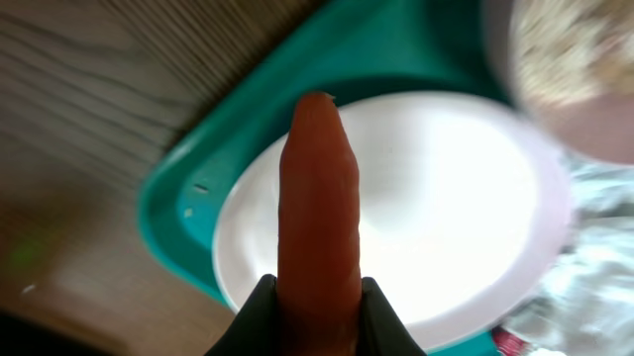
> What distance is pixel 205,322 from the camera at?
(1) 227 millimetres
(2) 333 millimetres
(1) 227 millimetres
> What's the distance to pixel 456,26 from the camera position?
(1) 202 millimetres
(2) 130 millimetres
(2) 130 millimetres
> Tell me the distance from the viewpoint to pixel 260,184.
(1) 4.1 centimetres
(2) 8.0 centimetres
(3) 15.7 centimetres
(3) 15.7 centimetres
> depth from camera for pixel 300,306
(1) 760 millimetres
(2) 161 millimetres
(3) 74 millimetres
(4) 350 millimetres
(3) 74 millimetres
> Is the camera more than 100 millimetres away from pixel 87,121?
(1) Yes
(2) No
(1) Yes
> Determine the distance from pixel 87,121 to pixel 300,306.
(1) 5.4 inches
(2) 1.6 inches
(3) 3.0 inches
(1) 5.4 inches
